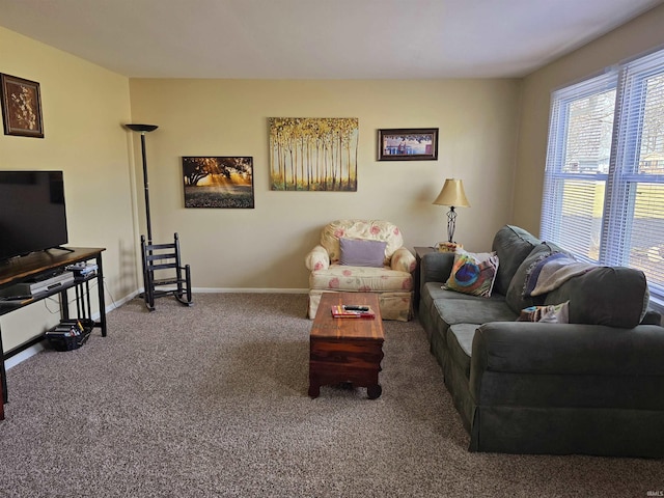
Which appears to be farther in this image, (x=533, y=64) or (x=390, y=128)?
(x=390, y=128)

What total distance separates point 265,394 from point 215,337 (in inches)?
44.7

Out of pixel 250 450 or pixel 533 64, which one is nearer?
pixel 250 450

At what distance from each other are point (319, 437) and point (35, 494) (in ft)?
4.32

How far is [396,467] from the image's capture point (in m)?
2.12

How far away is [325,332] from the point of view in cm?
273

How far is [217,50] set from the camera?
360 cm

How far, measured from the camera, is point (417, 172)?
491 cm

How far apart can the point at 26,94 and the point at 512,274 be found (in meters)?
3.98

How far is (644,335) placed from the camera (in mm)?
2066

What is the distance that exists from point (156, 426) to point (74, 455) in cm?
40

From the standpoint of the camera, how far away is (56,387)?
288cm

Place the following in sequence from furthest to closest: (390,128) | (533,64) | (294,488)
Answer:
(390,128), (533,64), (294,488)

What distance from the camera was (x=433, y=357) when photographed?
3.37 meters

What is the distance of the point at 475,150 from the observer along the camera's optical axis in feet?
15.9

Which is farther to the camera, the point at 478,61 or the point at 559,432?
the point at 478,61

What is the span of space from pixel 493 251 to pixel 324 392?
6.85ft

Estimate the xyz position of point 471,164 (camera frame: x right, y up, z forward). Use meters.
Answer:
(1.56, 0.95, 4.88)

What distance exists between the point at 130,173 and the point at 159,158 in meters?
0.36

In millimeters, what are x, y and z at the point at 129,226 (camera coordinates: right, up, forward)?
(-2250, 247, 4832)

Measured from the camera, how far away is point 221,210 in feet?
16.4

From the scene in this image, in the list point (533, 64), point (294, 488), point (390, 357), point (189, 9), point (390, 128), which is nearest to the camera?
point (294, 488)

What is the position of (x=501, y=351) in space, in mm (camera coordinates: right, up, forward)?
(812, -489, 2086)
